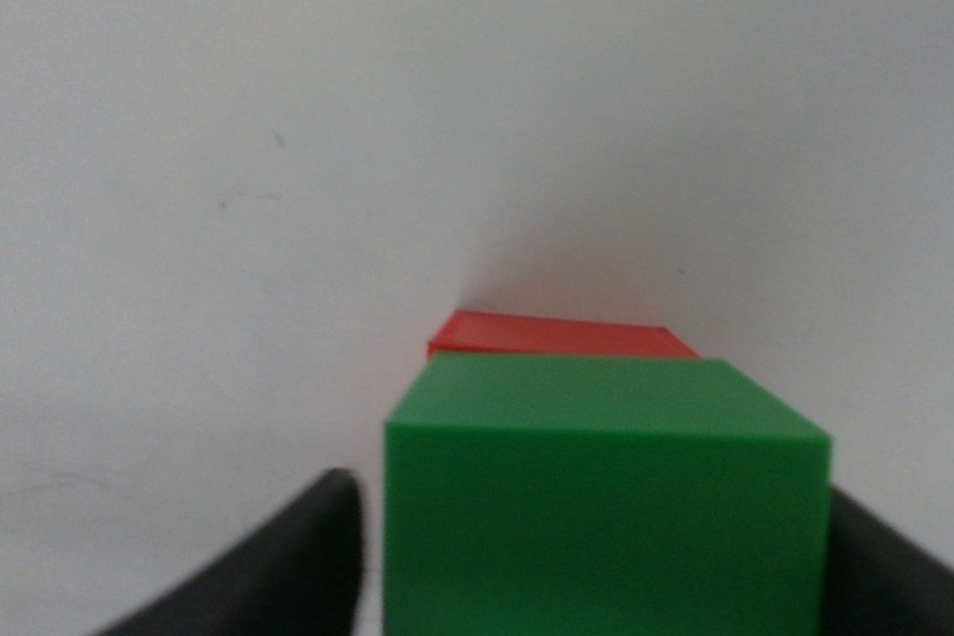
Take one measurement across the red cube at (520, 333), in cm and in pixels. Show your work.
True span ≈ 5.3 cm
Edge pixels: (435, 334), (672, 333)
Span in pixels = √((672 - 435)² + (334 - 333)²) = 237 px
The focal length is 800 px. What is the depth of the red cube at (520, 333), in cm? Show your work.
Distance = focal length × true span / span in pixels = 800 × 5.3 / 237 = 17.9 cm
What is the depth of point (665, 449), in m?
0.090
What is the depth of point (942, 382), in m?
0.183
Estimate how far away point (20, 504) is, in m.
0.182
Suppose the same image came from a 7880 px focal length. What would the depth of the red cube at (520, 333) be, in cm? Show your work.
Distance = focal length × true span / span in pixels = 7880 × 5.3 / 237 = 176.2 cm
